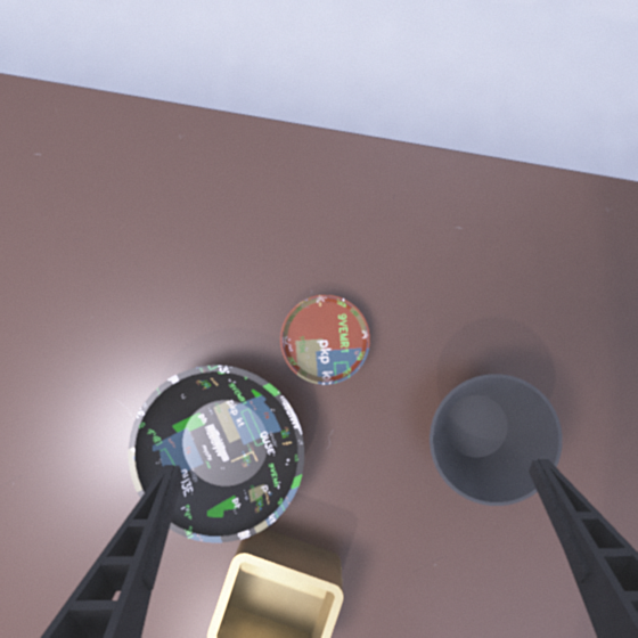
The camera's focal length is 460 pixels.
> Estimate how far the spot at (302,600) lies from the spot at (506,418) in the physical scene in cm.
21 centimeters.
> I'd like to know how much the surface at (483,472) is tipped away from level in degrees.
65°.
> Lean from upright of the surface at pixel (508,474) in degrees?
25°.
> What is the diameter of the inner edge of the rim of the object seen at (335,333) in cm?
7 centimeters.
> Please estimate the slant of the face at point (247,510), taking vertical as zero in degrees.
41°.
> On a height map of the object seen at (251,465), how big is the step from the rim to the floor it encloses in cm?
3 centimeters.
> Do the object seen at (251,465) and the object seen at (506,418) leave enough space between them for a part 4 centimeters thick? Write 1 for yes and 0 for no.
1
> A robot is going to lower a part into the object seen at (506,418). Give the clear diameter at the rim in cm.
9 centimeters.
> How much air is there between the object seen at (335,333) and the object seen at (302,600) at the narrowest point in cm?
12 centimeters.
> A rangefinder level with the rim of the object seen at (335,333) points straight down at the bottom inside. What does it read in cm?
1 centimeter.
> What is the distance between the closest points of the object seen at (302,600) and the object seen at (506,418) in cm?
10 centimeters.
